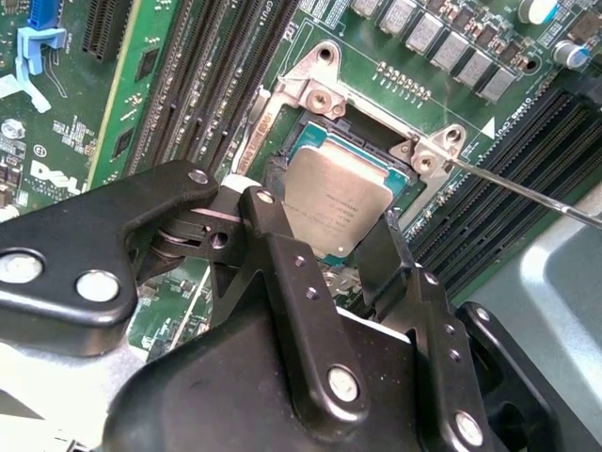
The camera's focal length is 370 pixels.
the spot at pixel (x=217, y=71) distance from lens: 0.127 m
the spot at pixel (x=487, y=74) depth: 0.121 m
the spot at pixel (x=364, y=125) to the cpu seen at (x=339, y=193) dist: 0.027 m
